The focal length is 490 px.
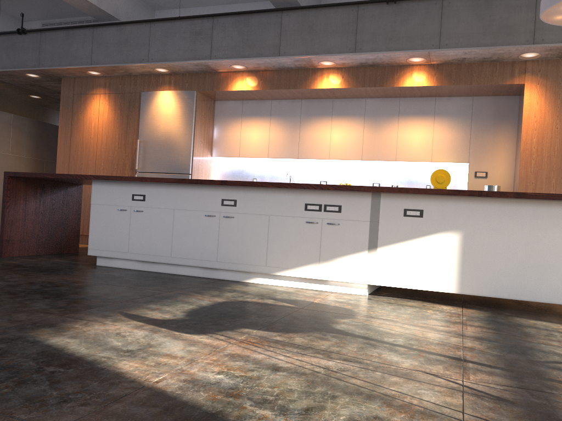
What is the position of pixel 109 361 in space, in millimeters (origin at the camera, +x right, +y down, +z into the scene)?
(-799, 584, 2021)

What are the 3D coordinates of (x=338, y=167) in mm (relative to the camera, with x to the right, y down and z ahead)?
(553, -811, 7341)

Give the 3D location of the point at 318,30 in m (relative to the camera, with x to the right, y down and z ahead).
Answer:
(0.21, -2.40, 6.14)

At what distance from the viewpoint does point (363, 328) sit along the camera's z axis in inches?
117

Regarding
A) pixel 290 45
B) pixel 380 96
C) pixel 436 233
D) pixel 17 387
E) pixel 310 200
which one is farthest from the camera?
pixel 380 96

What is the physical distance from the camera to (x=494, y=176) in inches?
253

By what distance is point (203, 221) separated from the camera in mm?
4778

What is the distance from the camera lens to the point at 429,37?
5.71m

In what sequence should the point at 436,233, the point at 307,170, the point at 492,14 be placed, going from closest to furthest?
the point at 436,233, the point at 492,14, the point at 307,170

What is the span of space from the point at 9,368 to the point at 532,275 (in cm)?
356

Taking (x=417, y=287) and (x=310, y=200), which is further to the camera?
(x=310, y=200)

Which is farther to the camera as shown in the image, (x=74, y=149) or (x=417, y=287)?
(x=74, y=149)

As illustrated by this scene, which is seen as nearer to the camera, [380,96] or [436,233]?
[436,233]

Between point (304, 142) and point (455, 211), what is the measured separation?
362 cm

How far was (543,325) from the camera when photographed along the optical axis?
342cm

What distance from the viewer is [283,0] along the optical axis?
6335 mm

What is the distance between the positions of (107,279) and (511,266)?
3.43 metres

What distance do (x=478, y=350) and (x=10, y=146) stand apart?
8.61 meters

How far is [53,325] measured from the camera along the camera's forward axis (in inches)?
101

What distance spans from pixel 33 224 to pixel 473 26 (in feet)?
18.5

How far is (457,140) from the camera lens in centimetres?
658

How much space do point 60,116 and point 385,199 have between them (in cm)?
624

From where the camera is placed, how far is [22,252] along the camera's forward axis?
568 centimetres
